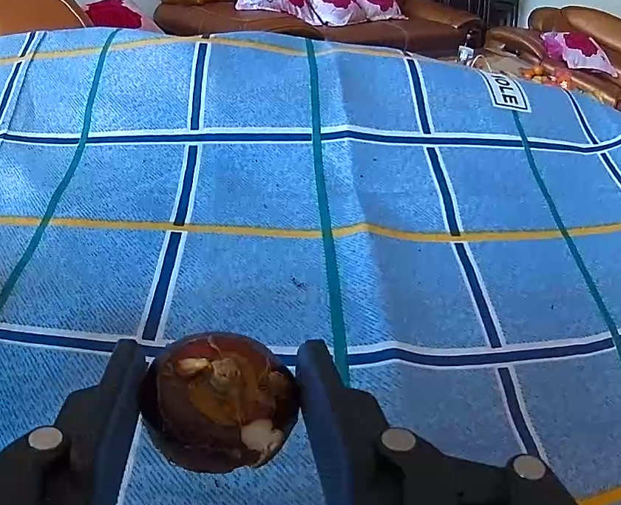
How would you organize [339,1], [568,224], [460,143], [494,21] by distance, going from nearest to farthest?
[568,224]
[460,143]
[339,1]
[494,21]

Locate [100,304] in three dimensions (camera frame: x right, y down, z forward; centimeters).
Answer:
(-9.2, 2.4, 18.4)

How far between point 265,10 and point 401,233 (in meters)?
2.149

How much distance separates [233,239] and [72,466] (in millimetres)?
170

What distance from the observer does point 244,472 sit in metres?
0.139

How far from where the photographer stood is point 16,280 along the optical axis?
0.610 feet

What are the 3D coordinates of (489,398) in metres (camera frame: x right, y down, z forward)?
(0.077, 0.060, 0.173)

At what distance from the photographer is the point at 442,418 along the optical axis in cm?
16.2

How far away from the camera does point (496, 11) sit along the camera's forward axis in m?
3.162

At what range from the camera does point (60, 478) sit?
0.060m

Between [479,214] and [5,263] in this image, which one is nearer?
[5,263]

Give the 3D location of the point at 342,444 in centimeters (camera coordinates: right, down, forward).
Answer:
(0.7, 3.4, 7.7)

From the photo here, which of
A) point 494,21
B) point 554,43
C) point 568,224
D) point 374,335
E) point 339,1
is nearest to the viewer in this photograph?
point 374,335

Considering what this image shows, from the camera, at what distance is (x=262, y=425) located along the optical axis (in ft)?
0.332

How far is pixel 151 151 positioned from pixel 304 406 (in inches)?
8.44

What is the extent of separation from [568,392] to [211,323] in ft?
0.541

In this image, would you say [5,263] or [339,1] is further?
[339,1]

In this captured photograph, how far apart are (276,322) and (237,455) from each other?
9.2 centimetres

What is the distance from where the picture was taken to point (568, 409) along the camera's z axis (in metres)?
0.170

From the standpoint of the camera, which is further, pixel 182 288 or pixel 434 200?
pixel 434 200

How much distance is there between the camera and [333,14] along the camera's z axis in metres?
2.207

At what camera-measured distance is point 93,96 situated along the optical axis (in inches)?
10.87

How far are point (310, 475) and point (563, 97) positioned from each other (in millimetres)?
351
